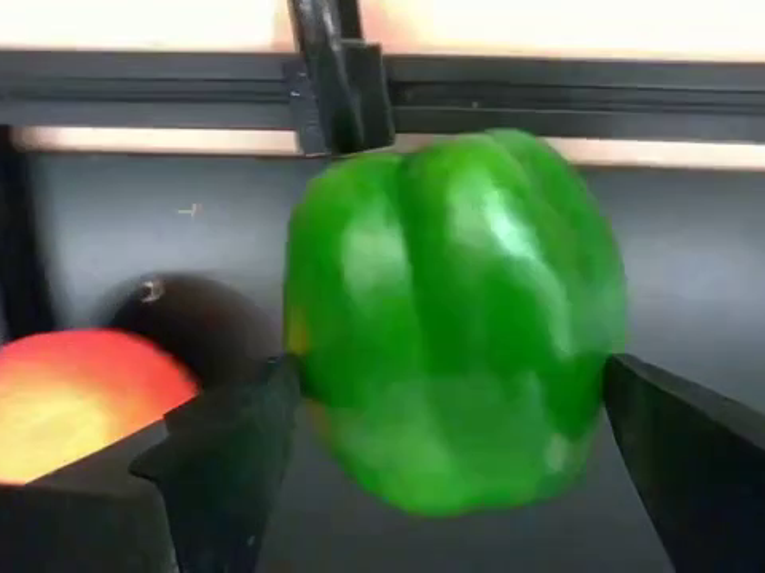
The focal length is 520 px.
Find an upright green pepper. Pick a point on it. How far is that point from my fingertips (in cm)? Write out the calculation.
Where the fingertips would meet: at (459, 381), depth ≈ 11.0 cm
Upright green pepper: at (453, 319), depth ≈ 9.7 cm
Ahead = object depth - fingertip depth = 9.7 - 11.0 = -1.3 cm
Right of the fingertips ≈ -0.2 cm
Down from the fingertips ≈ -1.4 cm
Total distance = √(ahead² + right² + down²) = √((-1.3)² + (-0.2)² + (-1.4)²) = 1.9 cm
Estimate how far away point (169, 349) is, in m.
0.184
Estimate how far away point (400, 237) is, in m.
0.098
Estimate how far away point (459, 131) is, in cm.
14.4
